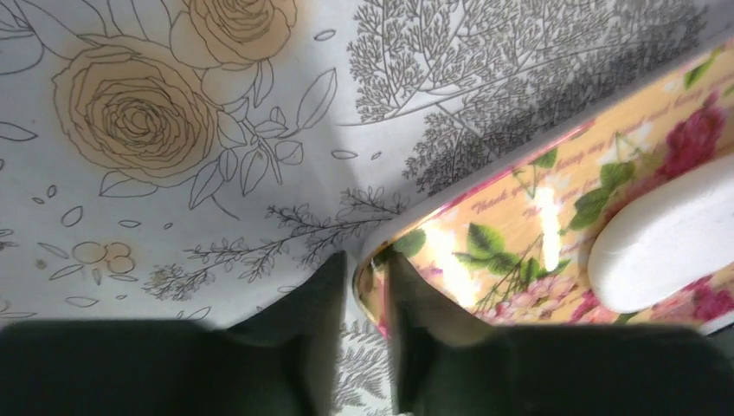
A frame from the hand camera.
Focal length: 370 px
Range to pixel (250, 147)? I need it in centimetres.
12 centimetres
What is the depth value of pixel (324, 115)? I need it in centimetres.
12 centimetres
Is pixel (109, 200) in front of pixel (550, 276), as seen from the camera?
yes
